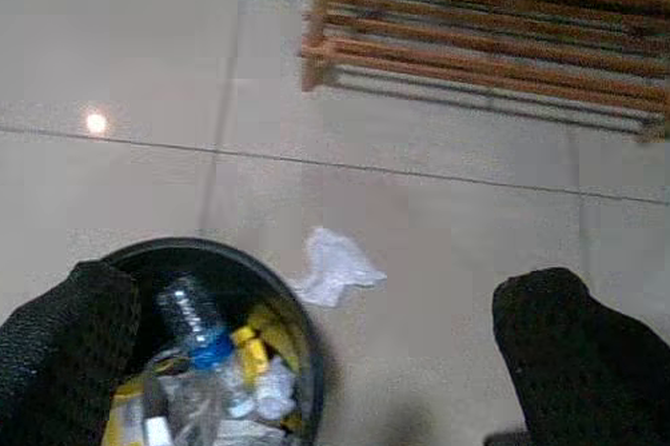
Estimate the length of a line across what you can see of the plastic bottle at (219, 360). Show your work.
True size ≈ 15.6 cm
Edges: (171, 283), (250, 410)
Size in pixels = √((250 − 171)² + (410 − 283)²) = 150 px
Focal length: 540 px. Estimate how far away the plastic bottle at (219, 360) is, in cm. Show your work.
Depth = focal length × true size ÷ size in pixels = 540 × 15.6 ÷ 150 = 56.2 cm
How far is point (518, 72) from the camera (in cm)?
78.6
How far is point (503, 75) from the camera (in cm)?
79.4
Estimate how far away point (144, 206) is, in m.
0.78
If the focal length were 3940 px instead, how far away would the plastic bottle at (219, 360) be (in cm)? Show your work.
Depth = focal length × true size ÷ size in pixels = 3940 × 15.6 ÷ 150 = 409.8 cm
